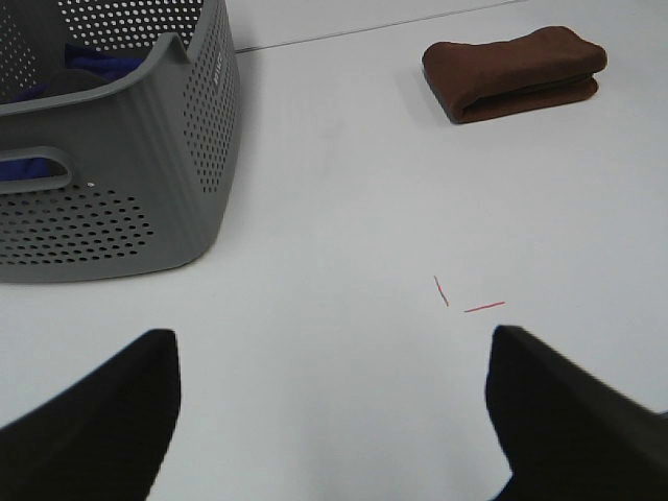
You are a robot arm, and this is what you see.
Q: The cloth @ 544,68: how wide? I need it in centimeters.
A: approximately 8.5 centimeters
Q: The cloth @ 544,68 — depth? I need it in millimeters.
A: approximately 540 millimeters
